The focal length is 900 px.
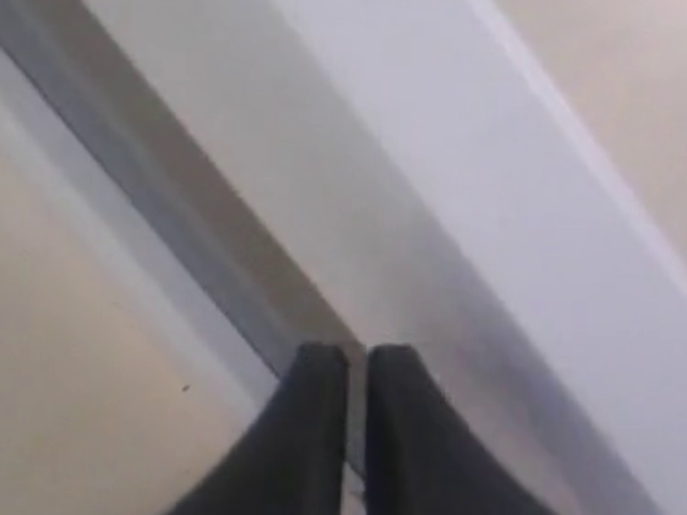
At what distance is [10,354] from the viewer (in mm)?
337

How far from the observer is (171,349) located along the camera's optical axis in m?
0.35

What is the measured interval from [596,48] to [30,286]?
0.969ft

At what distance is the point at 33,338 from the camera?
339 mm

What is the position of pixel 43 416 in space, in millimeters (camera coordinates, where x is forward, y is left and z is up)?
(339, 109, -58)

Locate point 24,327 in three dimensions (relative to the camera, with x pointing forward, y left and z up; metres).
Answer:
(0.339, 0.117, -0.025)

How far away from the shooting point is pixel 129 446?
0.35 m

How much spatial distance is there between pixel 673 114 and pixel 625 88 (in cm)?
3.2

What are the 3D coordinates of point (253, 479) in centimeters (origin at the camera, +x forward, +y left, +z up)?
(8.4, 0.8, -2.0)

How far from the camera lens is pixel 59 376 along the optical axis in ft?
1.12

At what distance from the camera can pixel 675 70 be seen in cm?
47.4

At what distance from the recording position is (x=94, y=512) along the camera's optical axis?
34.1 cm

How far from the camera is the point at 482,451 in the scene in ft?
0.28

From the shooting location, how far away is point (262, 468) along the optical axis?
0.09 meters
